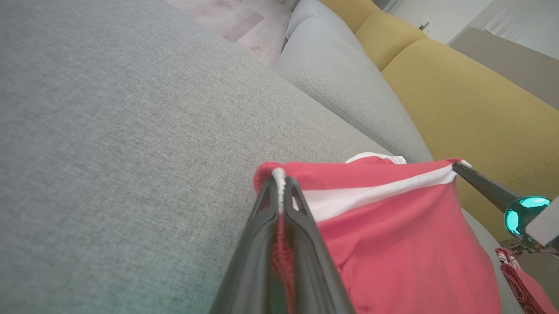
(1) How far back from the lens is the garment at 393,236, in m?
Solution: Estimated at 0.172 meters.
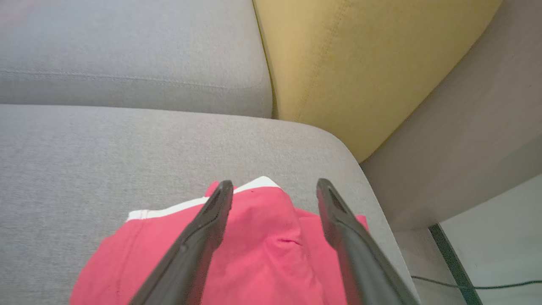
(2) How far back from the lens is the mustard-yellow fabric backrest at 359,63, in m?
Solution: Estimated at 0.356 meters.
